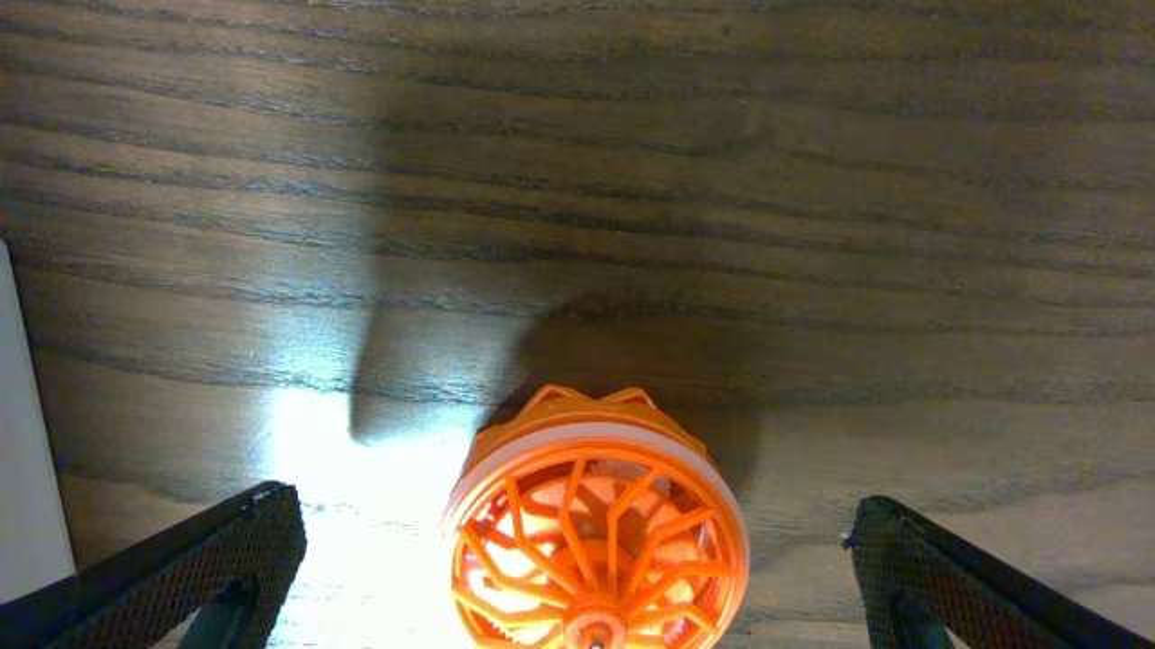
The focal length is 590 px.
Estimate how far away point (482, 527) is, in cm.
9.3
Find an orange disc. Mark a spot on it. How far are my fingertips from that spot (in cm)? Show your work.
Where the fingertips would meet: pixel (571, 537), depth ≈ 9.5 cm
Orange disc: pixel (596, 529), depth ≈ 9.2 cm
Forward = object depth - fingertip depth = 9.2 - 9.5 = -0.3 cm
Right of the fingertips ≈ 0.4 cm
Down from the fingertips ≈ -0.2 cm
Distance = √(forward² + right² + down²) = √((-0.3)² + 0.4² + (-0.2)²) = 0.5 cm
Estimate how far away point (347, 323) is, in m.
0.11
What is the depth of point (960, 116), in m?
0.10
